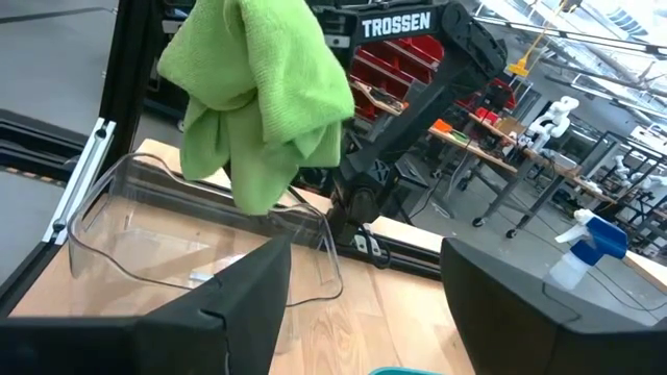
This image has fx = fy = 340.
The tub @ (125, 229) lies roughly 41.2 centimetres from the fingertips.
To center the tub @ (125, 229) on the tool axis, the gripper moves 27.2 centimetres left and 13.8 centimetres down.
